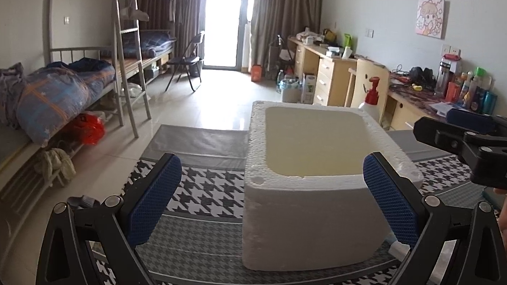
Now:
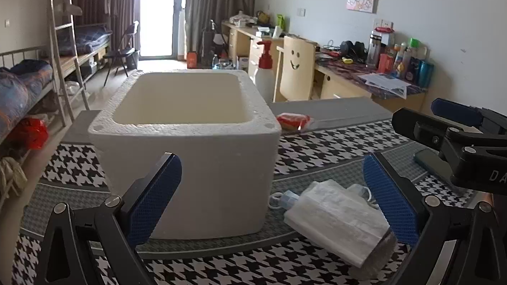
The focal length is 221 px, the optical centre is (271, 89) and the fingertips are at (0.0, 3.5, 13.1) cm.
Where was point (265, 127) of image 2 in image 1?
[412, 176]
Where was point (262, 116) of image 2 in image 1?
[405, 164]
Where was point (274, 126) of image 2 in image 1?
[418, 174]
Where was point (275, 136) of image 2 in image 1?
[417, 182]
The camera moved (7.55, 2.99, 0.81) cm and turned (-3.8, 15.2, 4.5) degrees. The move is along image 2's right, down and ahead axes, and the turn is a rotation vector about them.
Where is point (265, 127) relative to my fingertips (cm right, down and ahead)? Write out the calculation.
Same point in image 1: (412, 176)
Lens distortion: too large to triangulate
Estimated depth ~ 18.5 cm
Right of the camera = (x - centre x) * depth / focal length = (265 - 271) * 18.5 / 221 = -0.5 cm
Down from the camera = (y - centre y) * depth / focal length = (127 - 89) * 18.5 / 221 = 3.2 cm
Offset = (right, down, depth) - fingertips = (-0.5, 3.2, 18.5) - (0.0, 3.5, 13.1) = (-0.5, -0.3, 5.4) cm
If I closed now, would that point be between the fingertips? no
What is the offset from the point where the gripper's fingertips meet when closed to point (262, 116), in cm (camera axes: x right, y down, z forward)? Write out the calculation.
Same point in image 1: (405, 164)
Lens distortion: too large to triangulate
Estimated depth ~ 20.3 cm
Right of the camera = (x - centre x) * depth / focal length = (262 - 271) * 20.3 / 221 = -0.8 cm
Down from the camera = (y - centre y) * depth / focal length = (116 - 89) * 20.3 / 221 = 2.5 cm
Offset = (right, down, depth) - fingertips = (-0.8, 2.5, 20.3) - (0.0, 3.5, 13.1) = (-0.8, -1.0, 7.2) cm
If I closed now, would that point be between the fingertips? no
